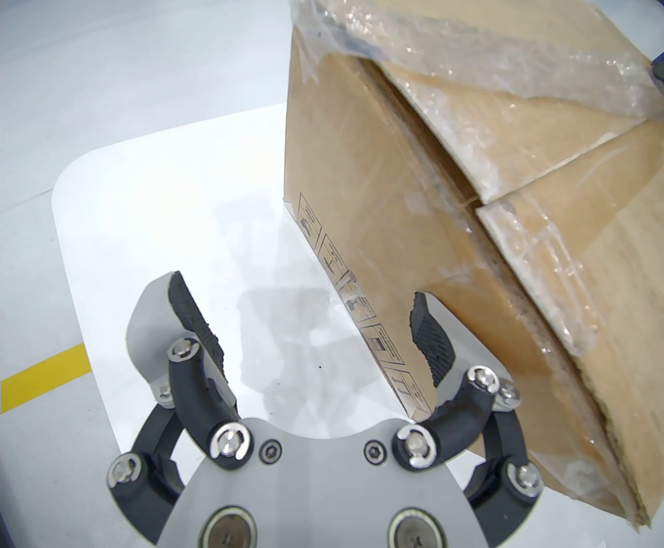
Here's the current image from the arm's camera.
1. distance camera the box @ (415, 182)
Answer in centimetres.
~9 cm
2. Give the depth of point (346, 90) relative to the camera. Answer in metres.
~0.10 m
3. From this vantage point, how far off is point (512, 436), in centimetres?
~7 cm
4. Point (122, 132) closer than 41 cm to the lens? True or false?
False
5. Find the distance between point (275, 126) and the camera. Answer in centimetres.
~27 cm
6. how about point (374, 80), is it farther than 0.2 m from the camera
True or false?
False
